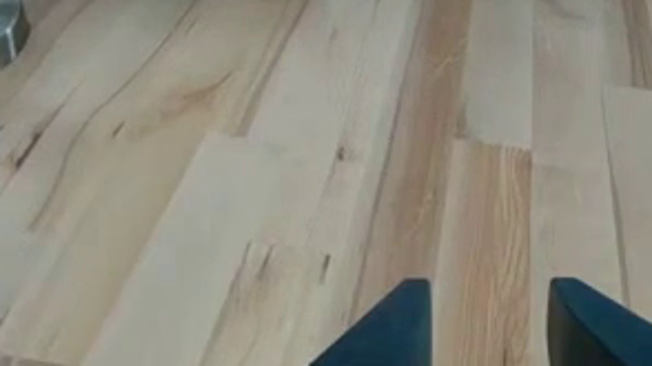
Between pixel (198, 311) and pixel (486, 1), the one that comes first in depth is pixel (198, 311).
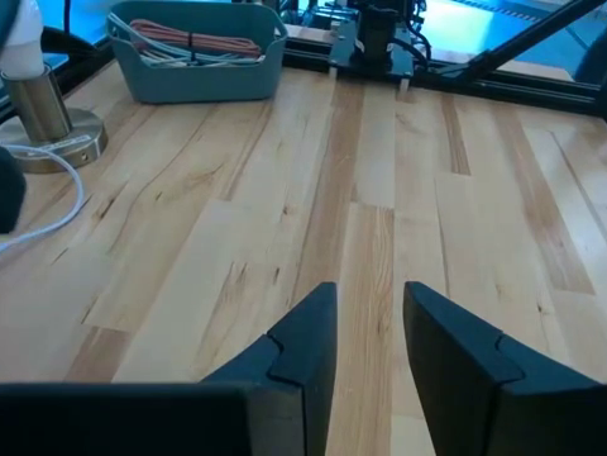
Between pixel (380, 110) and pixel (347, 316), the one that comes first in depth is pixel (347, 316).
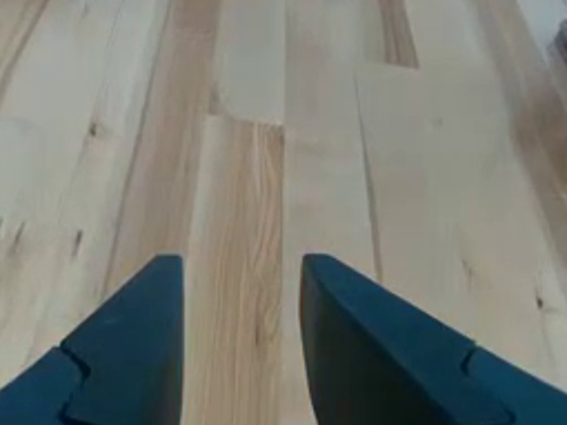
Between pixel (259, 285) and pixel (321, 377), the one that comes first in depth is pixel (321, 377).
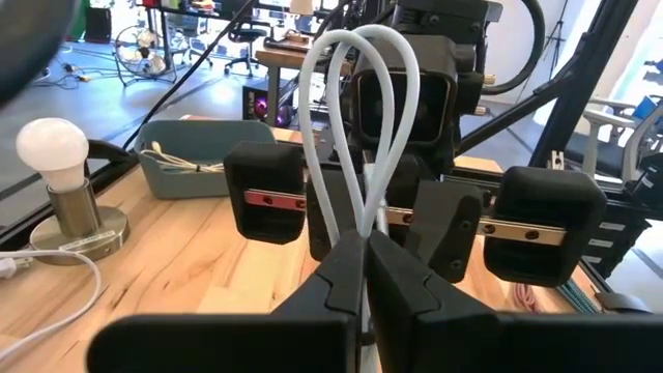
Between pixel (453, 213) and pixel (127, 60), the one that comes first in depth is pixel (453, 213).
